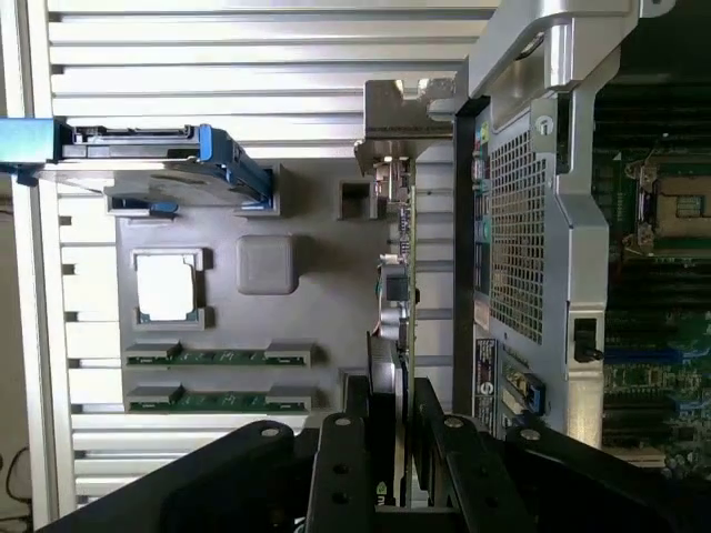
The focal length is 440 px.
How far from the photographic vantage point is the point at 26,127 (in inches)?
7.44

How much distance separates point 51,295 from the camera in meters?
0.358

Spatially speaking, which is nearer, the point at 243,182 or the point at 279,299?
the point at 243,182

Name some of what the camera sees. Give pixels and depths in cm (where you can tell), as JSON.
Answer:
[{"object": "gpu", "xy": [393, 279], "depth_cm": 14.9}, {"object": "silver end bracket", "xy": [404, 112]}]

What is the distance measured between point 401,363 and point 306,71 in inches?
11.19

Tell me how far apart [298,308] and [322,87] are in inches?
7.03

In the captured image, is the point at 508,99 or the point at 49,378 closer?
the point at 508,99

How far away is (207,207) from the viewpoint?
347 mm

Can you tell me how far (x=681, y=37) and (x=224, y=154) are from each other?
0.260 meters

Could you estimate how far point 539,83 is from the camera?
0.865 ft

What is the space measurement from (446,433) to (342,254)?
0.255m

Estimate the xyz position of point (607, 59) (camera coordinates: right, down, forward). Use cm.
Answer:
(11.3, -9.5, 19.3)

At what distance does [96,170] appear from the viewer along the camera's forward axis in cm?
20.0

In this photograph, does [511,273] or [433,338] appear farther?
[433,338]

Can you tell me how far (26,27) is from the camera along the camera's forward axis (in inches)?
13.68

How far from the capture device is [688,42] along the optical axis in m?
0.256

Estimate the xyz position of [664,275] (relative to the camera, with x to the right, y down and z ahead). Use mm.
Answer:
(240, 3, 335)

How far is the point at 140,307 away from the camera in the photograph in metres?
0.338
